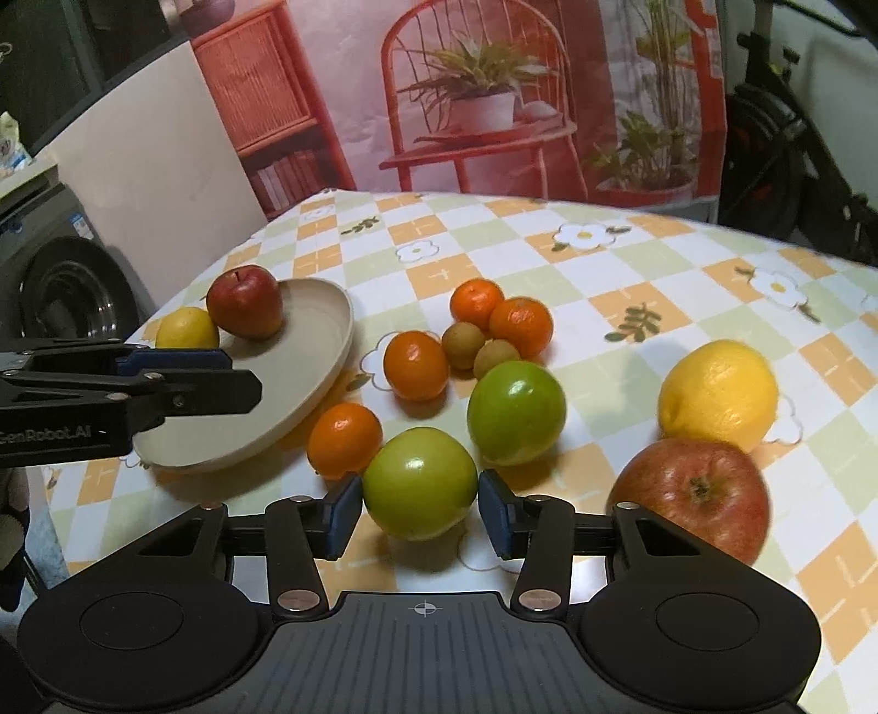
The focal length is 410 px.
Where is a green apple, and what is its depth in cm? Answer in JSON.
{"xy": [422, 481], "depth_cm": 13.5}
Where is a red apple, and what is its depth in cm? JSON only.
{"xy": [245, 303], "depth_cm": 29.0}
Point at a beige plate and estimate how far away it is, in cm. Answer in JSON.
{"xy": [300, 363], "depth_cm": 28.7}
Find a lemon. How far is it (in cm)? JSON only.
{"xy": [720, 392], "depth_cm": 13.5}
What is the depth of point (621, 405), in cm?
20.2
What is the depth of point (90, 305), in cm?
94.3
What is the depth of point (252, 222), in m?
1.097
